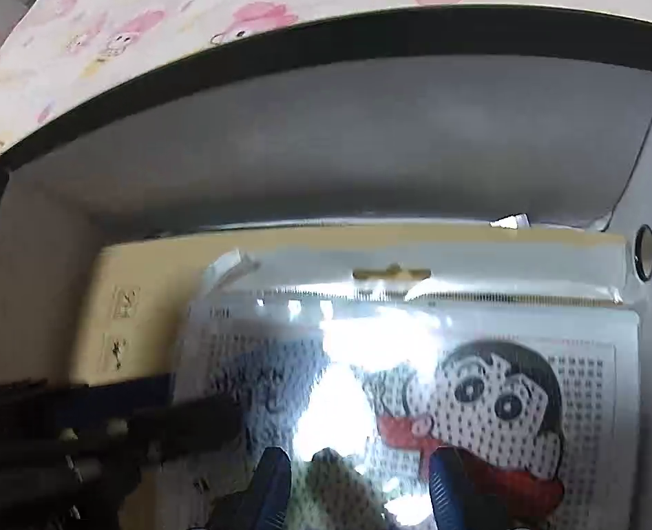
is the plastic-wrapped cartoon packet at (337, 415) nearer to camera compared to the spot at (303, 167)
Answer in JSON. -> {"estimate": true}
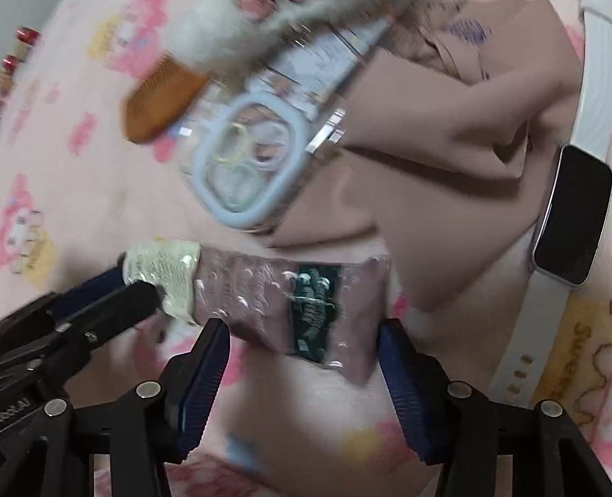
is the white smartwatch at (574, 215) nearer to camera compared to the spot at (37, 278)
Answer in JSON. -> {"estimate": true}
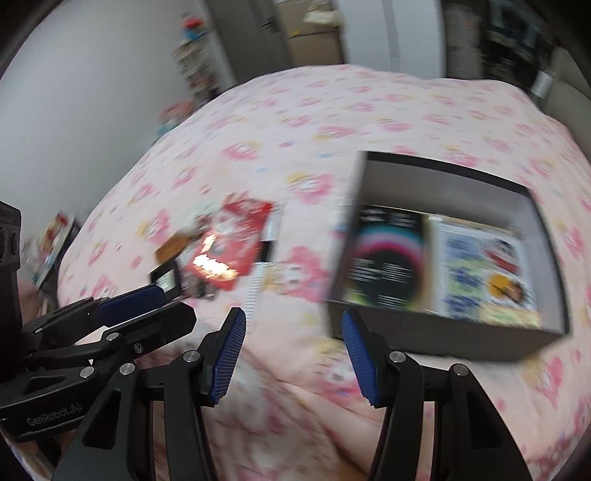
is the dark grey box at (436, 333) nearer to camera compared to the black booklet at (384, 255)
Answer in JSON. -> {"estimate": true}
